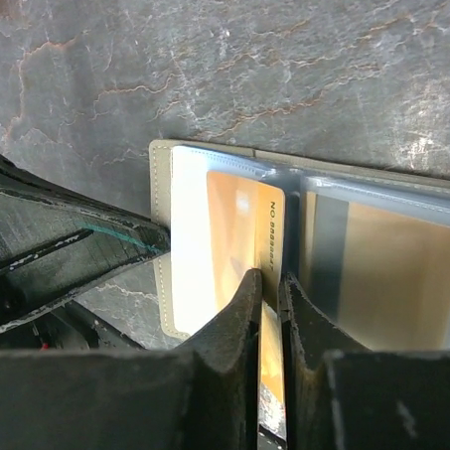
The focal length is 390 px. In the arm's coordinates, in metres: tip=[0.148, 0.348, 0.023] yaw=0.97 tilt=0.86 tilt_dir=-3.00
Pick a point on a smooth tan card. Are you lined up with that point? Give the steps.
Smooth tan card: pixel (233, 233)
Where the gripper would land if it went straight down: (290, 270)
Gap right in the picture ≈ -0.021 m
Gap up in the picture ≈ 0.015 m
Picture right, in the arm's axes = (cos(yaw), sin(yaw)) = (cos(0.97), sin(0.97)) = (0.565, 0.825)
Picture up, in the arm's axes = (-sin(yaw), cos(yaw)) = (-0.825, 0.565)
Move = gap right × picture right + gap up × picture up = -0.021 × (0.565, 0.825) + 0.015 × (-0.825, 0.565) = (-0.024, -0.009) m
Target = tip + move = (0.148, 0.348) + (-0.024, -0.009) = (0.124, 0.339) m
Distance to move = √((-0.024)² + (-0.009)²) = 0.026 m
Lined up (within 0.02 m)? 0.026 ≥ 0.02, so no
